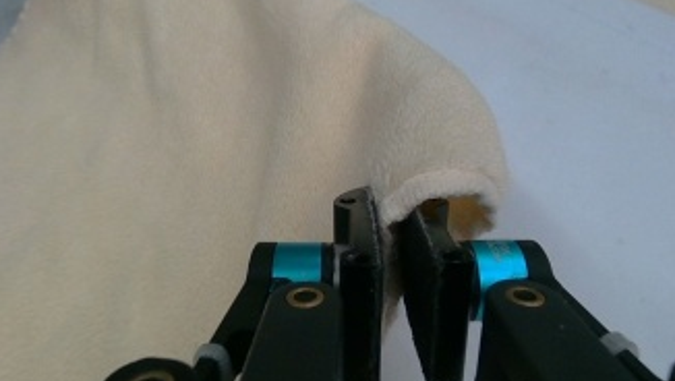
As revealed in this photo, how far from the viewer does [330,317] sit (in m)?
0.07

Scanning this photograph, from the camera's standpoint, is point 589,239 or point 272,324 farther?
point 589,239

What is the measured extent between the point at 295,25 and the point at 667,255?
0.17 metres

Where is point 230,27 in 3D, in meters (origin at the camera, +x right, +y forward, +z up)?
(-0.052, 0.221, 0.079)

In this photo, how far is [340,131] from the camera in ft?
0.54

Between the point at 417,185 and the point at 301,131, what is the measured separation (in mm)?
79

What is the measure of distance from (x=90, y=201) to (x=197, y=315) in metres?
0.10

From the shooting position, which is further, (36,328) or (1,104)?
(1,104)

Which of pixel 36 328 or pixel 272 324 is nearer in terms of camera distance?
pixel 272 324

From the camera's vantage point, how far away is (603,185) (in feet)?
0.59

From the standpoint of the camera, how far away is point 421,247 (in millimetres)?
87

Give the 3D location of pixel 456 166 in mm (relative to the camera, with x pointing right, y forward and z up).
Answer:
(29, 108, 6)

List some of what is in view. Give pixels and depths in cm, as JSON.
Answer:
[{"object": "towel", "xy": [158, 187], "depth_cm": 22.1}]

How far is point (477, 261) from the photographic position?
0.08 m

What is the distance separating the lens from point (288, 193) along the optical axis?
0.552 ft

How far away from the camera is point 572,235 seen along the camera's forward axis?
0.559 feet

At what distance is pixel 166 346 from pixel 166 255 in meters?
0.04

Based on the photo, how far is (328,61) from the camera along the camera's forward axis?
0.569ft
